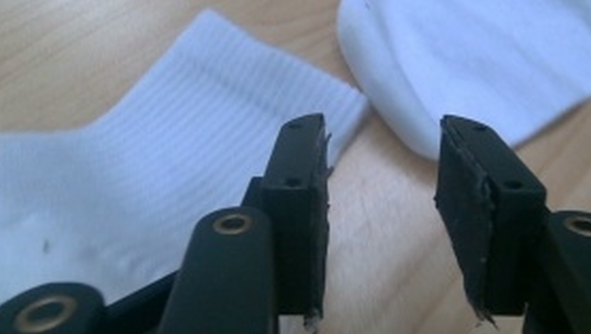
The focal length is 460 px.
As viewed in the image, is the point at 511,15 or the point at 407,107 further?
the point at 511,15

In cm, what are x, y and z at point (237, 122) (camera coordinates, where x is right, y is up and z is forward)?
(-1.8, 1.4, 15.1)

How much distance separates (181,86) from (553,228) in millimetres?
124

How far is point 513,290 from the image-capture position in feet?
0.261

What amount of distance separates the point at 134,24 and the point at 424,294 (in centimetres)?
14.0

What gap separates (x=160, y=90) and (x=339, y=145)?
62 millimetres

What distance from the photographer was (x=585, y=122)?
0.150 m

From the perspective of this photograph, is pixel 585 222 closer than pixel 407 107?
Yes

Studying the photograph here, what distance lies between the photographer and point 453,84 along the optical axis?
15.1cm

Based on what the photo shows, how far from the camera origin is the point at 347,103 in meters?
0.150

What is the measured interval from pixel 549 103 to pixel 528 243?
95mm

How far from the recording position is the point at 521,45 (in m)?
0.160

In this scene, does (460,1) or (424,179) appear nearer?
(424,179)

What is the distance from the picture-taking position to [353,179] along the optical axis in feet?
0.475

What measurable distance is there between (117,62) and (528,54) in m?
0.147

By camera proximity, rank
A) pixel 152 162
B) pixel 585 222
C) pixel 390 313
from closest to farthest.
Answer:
pixel 585 222 → pixel 390 313 → pixel 152 162

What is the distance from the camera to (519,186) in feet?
0.247

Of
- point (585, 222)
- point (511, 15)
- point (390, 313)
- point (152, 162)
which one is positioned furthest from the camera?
point (511, 15)

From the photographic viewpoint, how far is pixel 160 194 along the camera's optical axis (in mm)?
142

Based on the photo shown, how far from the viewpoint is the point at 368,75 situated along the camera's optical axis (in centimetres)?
15.1

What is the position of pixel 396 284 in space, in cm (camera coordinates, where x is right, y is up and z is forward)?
(2.9, -3.3, 12.9)

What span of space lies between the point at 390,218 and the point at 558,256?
0.074 m

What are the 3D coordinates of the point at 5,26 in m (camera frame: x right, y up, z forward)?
(-0.104, 0.051, 0.181)
